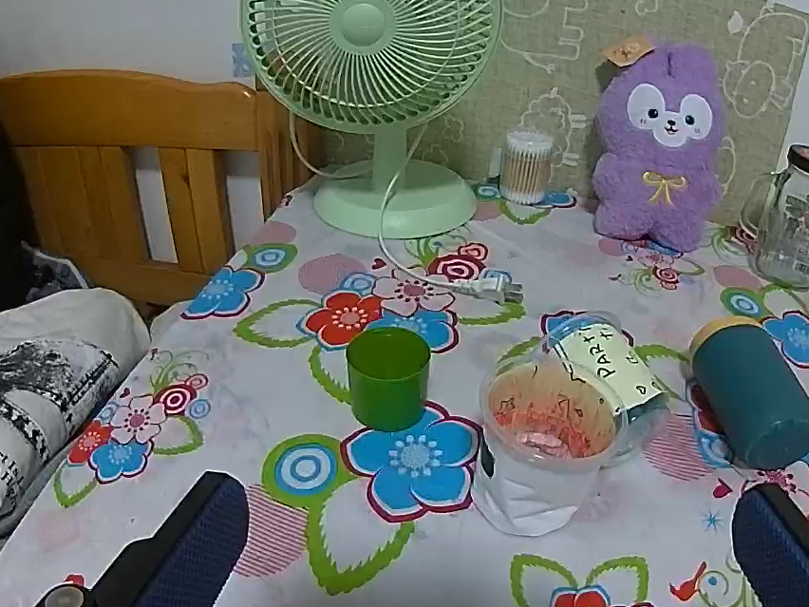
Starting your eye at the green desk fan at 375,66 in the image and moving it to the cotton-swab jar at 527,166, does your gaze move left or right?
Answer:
right
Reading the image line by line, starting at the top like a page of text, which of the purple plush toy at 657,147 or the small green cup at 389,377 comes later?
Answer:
the small green cup
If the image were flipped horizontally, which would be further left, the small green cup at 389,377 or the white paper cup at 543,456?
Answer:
the white paper cup
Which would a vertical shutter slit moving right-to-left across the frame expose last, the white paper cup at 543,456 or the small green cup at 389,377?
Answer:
the small green cup
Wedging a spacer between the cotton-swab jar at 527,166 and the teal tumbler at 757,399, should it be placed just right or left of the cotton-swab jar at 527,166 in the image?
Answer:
right
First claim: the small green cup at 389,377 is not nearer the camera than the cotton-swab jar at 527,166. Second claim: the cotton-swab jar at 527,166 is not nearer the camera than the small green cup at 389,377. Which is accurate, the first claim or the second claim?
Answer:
the second claim
